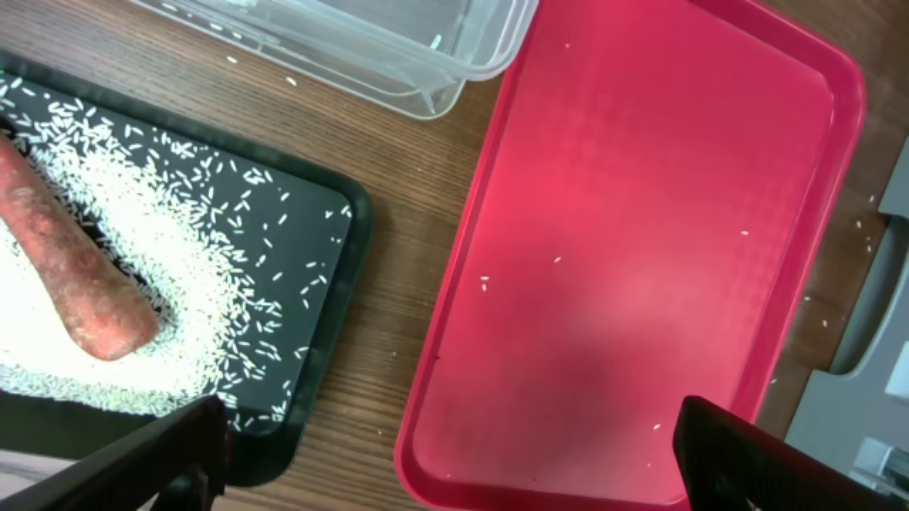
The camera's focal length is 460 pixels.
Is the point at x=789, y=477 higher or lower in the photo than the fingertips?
Lower
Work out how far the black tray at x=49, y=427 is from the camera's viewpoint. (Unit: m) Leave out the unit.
0.251
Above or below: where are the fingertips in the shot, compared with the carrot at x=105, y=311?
Below
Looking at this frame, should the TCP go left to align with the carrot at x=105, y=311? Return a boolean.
True
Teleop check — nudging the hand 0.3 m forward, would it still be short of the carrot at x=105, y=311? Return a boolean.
False
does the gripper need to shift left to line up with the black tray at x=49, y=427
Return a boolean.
True
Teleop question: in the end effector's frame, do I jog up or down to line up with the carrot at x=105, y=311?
down
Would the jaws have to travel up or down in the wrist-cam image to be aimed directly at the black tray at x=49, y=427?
down
